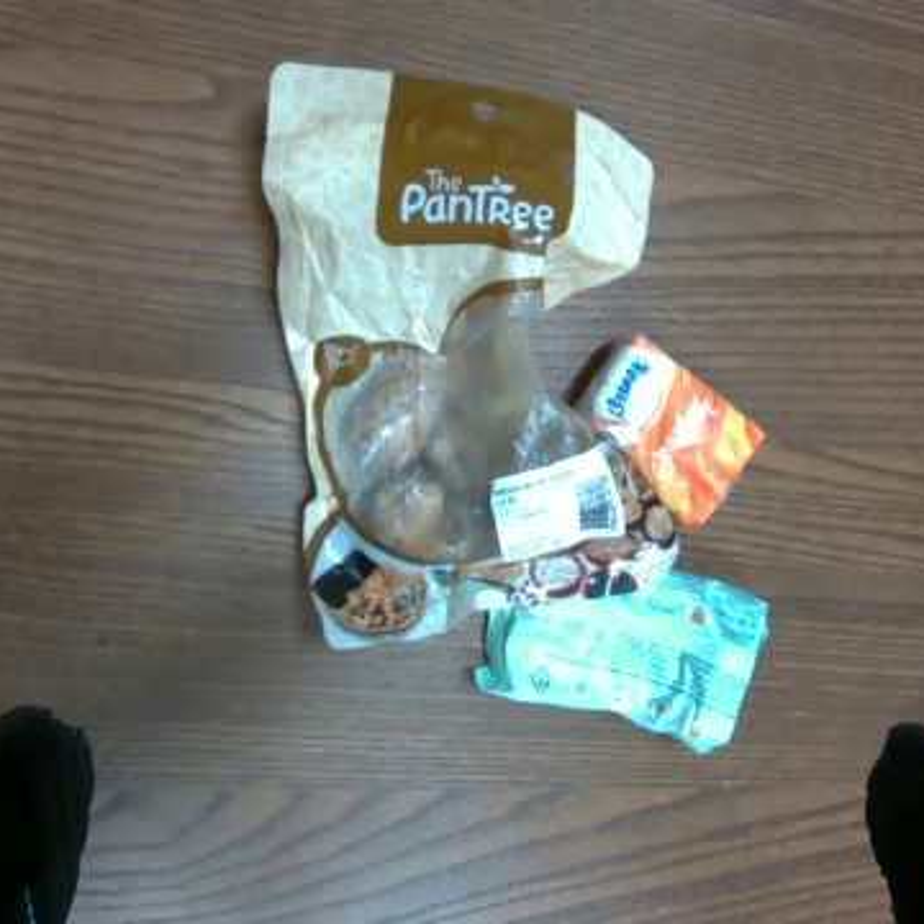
Cutting the print down the middle and keeping only the right piece, would you still have most of the light-green packet at pixel (648, 655)? Format: JSON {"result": "yes"}
Plotting raw top-origin pixel (x, y) centers on a standard y-up chart, which point sits nearer the chart's bottom, the orange packet at pixel (686, 437) or the light-green packet at pixel (648, 655)? Format: JSON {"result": "the orange packet"}
If rows were numbered upward starting from the bottom edge, which of the orange packet at pixel (686, 437) or the light-green packet at pixel (648, 655) would be in a lower-numbered row? Format: JSON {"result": "the light-green packet"}
